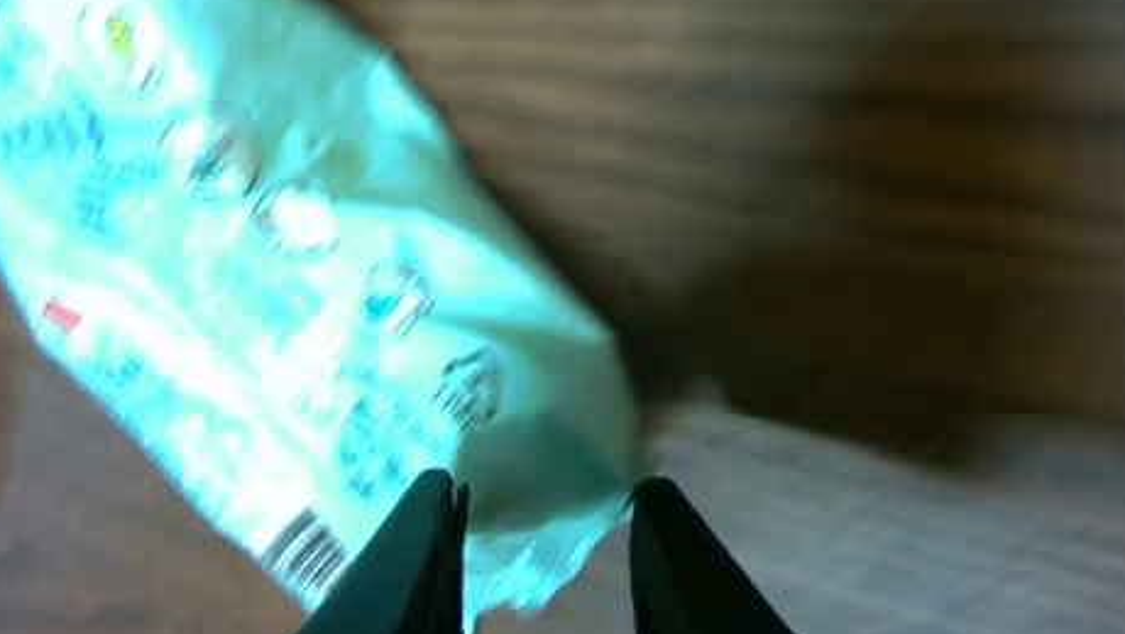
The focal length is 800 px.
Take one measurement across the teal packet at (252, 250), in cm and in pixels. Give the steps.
Physical span ≈ 6.9 cm
Opposite edges: (101, 400), (417, 89)
Apparent span = sqrt((417 - 101)^2 + (400 - 89)^2) = 443 px
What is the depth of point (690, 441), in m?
0.114
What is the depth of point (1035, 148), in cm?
8.9
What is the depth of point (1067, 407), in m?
0.093
